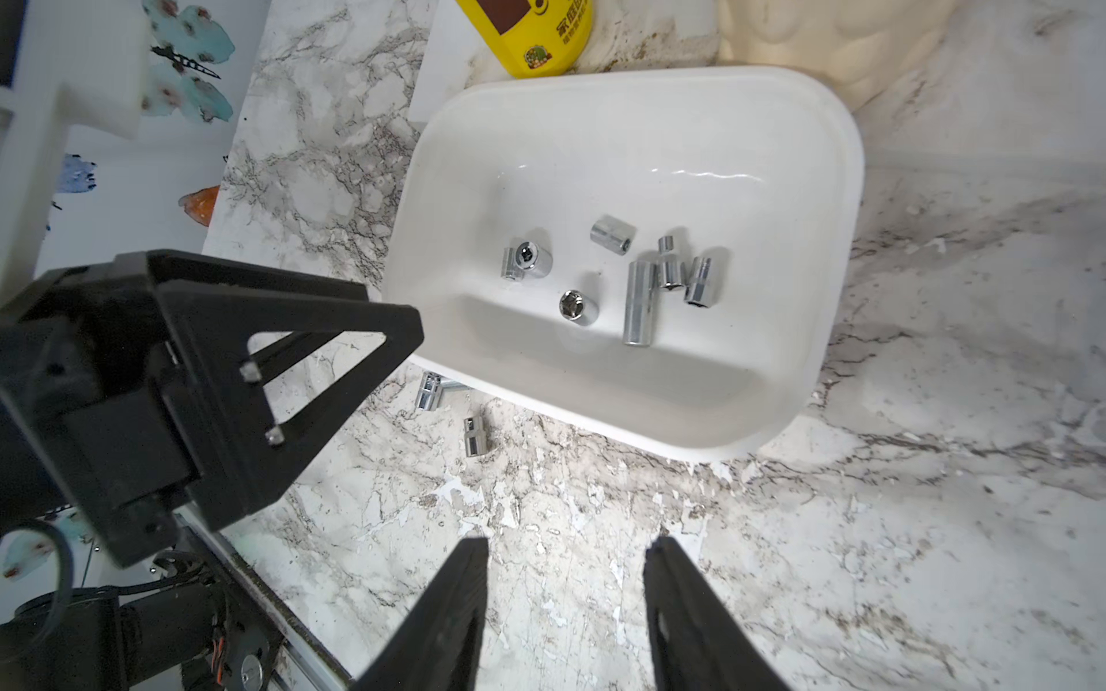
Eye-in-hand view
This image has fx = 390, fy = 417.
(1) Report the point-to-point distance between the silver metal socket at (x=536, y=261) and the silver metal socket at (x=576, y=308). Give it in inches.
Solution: 1.6 inches.
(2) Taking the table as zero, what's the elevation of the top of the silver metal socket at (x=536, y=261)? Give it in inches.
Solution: 0.9 inches.
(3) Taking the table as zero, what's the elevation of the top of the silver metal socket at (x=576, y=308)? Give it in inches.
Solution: 0.7 inches.
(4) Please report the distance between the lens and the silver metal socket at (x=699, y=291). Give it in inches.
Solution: 8.6 inches.
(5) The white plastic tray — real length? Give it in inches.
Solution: 9.6 inches.
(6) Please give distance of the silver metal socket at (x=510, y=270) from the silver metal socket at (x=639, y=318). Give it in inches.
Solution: 3.9 inches.
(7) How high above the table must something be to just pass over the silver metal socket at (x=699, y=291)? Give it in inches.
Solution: 0.6 inches.
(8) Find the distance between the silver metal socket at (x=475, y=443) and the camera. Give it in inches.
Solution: 10.7 inches.
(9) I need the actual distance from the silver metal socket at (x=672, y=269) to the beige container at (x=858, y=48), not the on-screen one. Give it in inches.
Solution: 4.4 inches.
